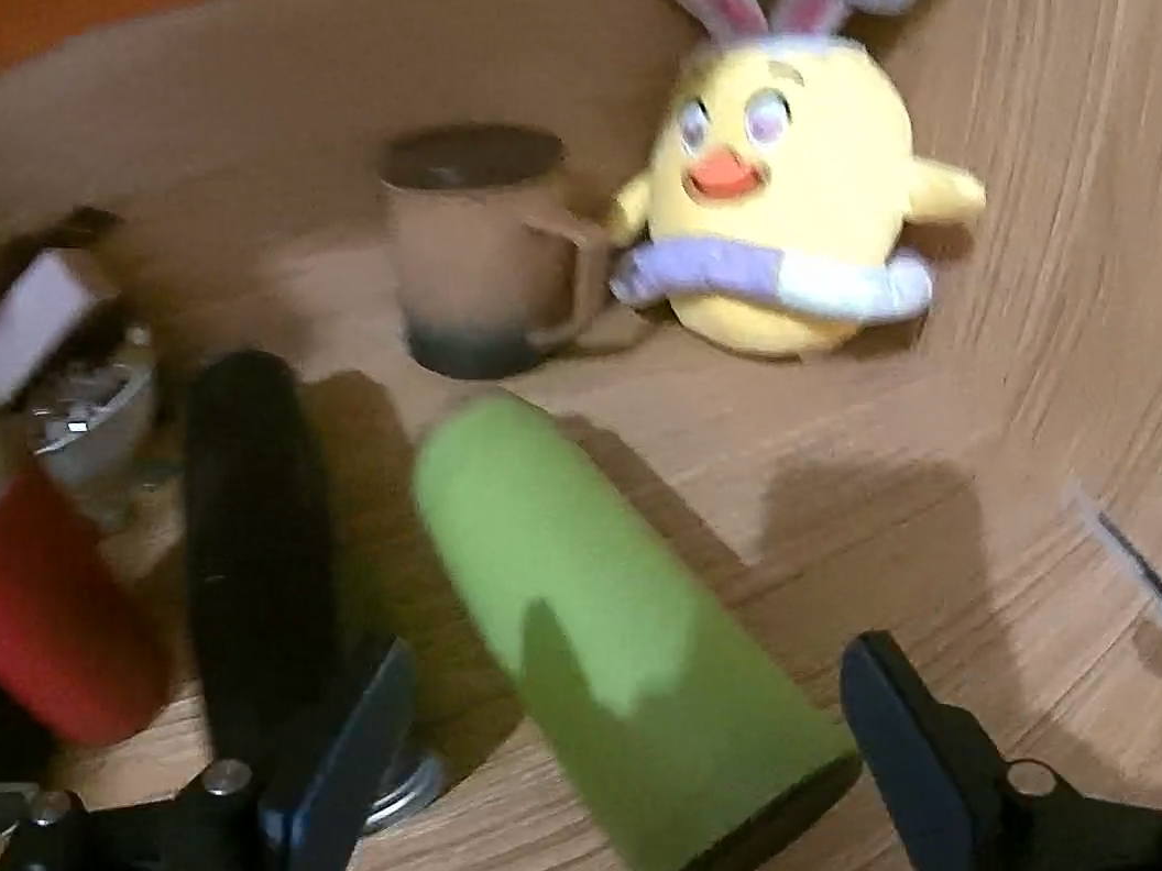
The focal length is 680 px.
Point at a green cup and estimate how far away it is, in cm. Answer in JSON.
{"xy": [697, 753], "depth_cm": 13.7}
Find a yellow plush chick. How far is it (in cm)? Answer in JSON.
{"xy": [782, 147], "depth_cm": 28.6}
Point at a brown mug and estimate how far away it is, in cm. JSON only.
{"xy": [502, 277], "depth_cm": 30.3}
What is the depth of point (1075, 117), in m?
0.239
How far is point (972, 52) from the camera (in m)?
0.276
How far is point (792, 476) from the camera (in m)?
0.303
